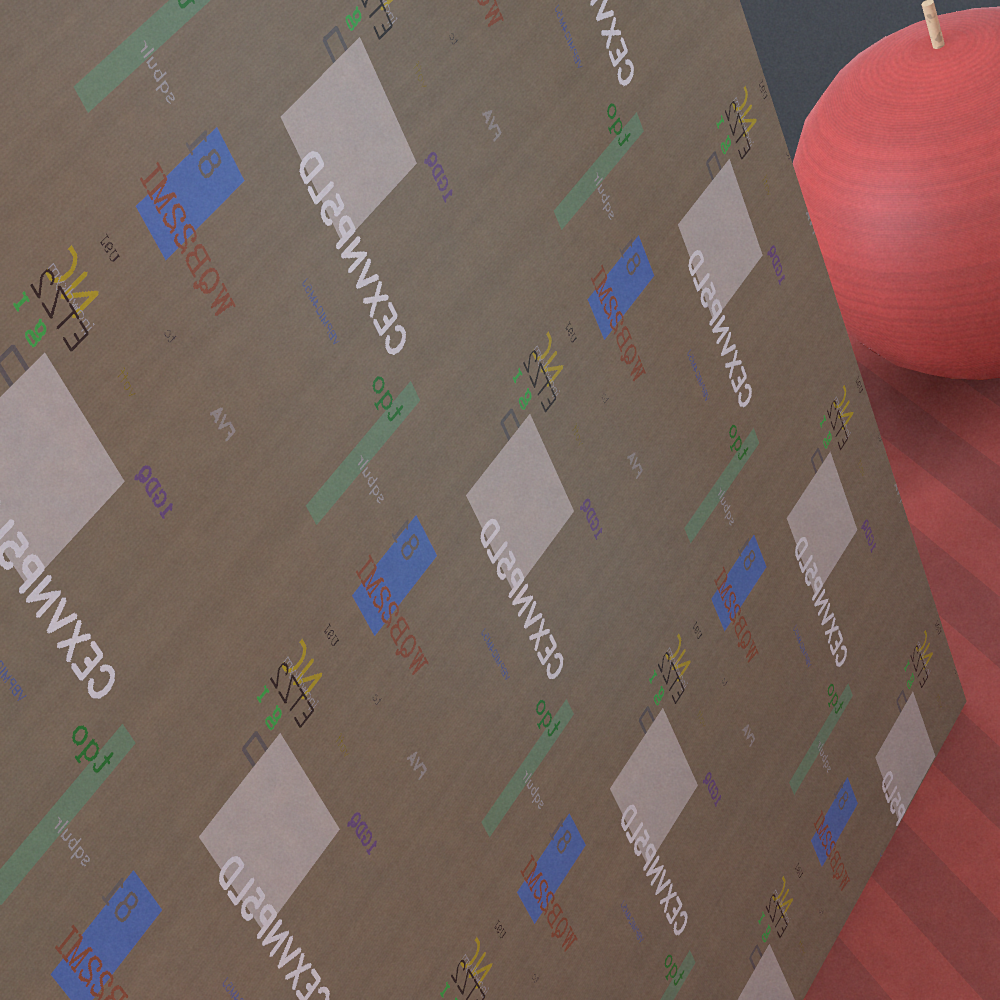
The camera is separated from pixel (684, 637) by 12 inches.
In this image, the depth of pixel (137, 920) is roughly 9 inches.
In this photo, of pixel (781, 259) and pixel (65, 335), the more distant one is pixel (781, 259).
Looking through the camera, pixel (911, 16) is about 90 inches away.
The distance between the lens and pixel (773, 202) is 13 inches.
Along the camera's viewing axis, pixel (325, 772) is 10 inches out.
The distance separating pixel (773, 202) and pixel (325, 772) is roughly 5 inches.
